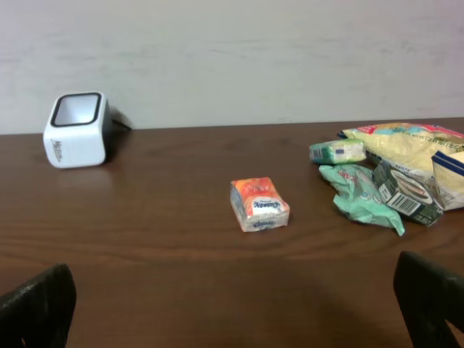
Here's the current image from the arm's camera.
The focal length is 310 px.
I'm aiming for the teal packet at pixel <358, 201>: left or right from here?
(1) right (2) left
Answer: (1)
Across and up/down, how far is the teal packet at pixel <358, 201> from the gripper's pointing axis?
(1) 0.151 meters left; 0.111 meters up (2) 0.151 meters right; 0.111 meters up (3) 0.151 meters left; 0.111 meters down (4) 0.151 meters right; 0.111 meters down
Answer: (4)
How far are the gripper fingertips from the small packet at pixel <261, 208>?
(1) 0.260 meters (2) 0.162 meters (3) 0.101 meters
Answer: (1)
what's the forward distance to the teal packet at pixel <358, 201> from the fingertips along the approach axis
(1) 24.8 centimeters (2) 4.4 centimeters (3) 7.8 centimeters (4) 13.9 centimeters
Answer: (1)
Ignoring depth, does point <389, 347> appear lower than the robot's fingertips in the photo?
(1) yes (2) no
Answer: (1)
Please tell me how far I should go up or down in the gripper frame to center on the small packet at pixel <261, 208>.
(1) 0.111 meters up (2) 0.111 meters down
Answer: (2)
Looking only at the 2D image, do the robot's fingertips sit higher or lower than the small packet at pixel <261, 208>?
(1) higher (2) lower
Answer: (2)
